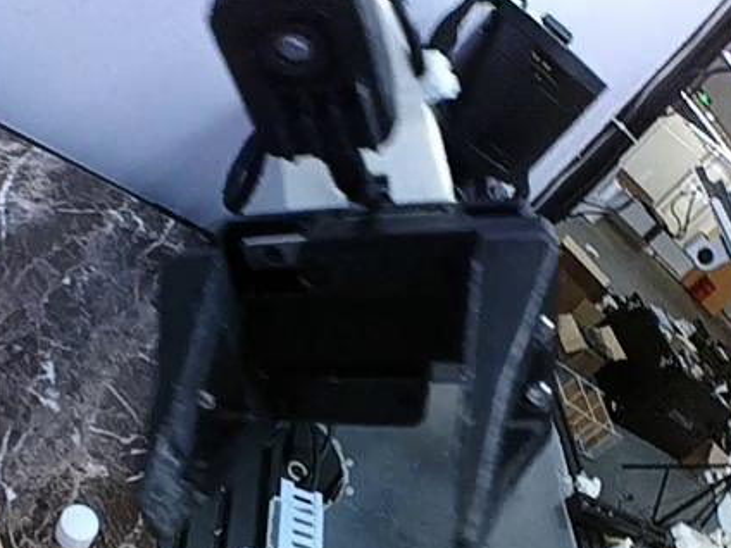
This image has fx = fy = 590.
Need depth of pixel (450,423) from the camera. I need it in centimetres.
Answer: 66 centimetres
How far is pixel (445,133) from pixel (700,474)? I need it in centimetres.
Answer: 402 centimetres
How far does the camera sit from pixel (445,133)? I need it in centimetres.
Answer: 22 centimetres
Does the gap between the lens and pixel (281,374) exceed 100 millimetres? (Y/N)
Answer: Y
